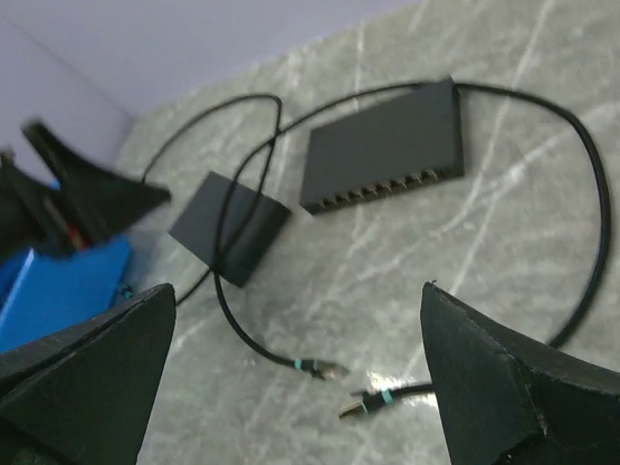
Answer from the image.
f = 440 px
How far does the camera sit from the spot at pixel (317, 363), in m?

0.370 meters.

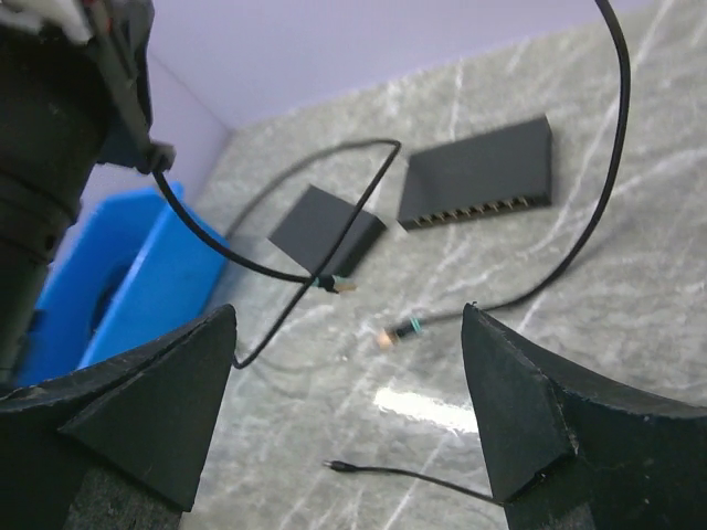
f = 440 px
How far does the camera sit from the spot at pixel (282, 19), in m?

0.662 meters.

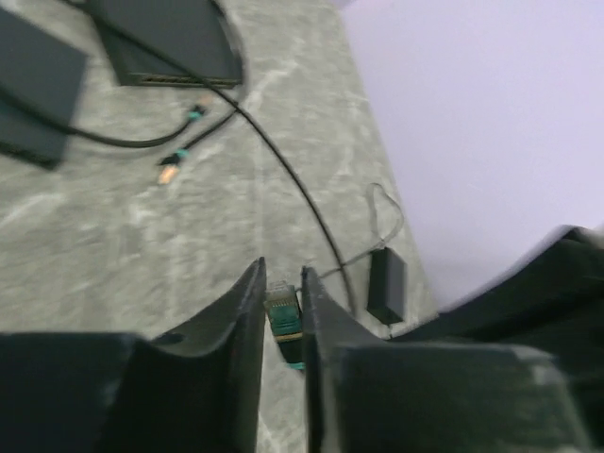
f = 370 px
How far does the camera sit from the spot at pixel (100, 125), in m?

0.312 meters.

